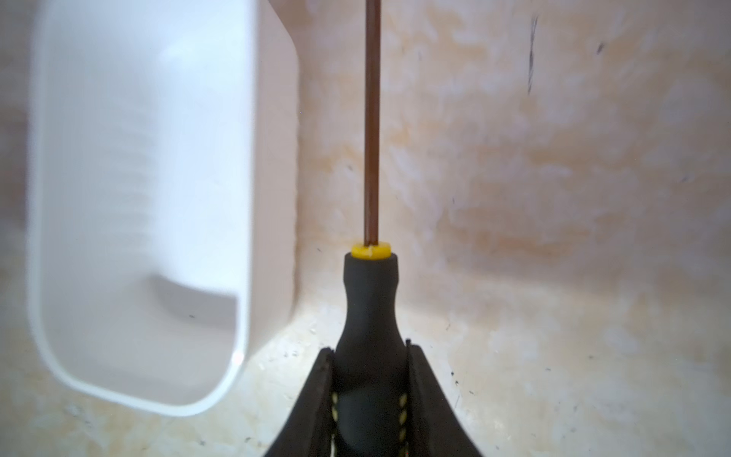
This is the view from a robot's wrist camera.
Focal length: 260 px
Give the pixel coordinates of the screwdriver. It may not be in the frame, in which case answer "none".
[370, 301]

